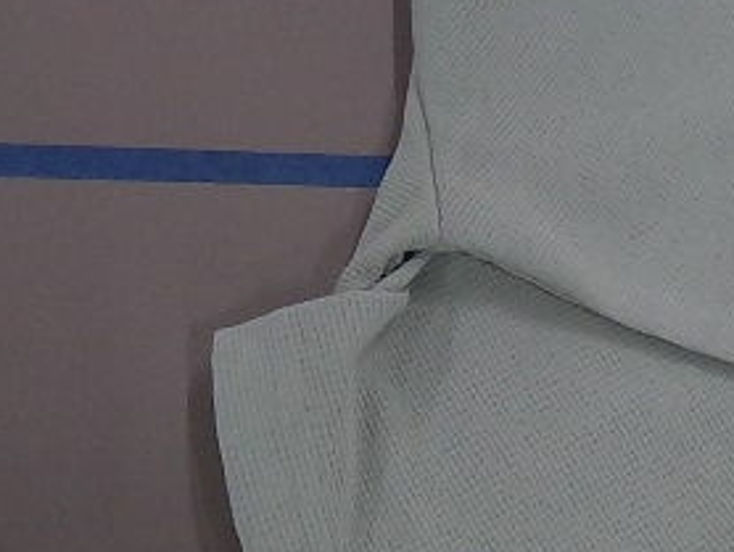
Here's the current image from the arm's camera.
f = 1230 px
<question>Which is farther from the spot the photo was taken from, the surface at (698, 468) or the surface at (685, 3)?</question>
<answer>The surface at (685, 3).</answer>
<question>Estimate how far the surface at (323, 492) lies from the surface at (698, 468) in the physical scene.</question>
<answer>10.3 centimeters.</answer>
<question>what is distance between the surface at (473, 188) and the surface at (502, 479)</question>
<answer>8.6 centimeters.</answer>
